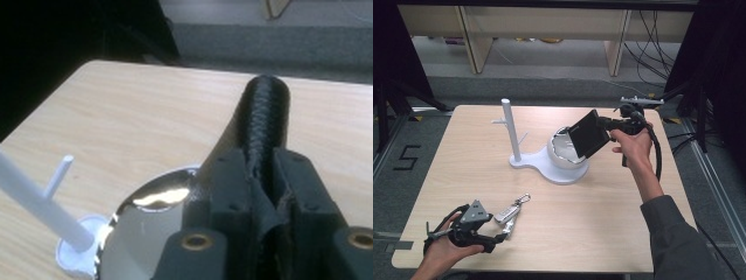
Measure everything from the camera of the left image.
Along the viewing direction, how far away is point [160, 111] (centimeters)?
49
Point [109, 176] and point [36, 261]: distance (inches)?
5
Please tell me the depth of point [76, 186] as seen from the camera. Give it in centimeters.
45
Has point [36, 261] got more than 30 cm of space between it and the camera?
yes
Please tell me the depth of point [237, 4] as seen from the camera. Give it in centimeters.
197
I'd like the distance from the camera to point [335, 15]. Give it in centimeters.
162
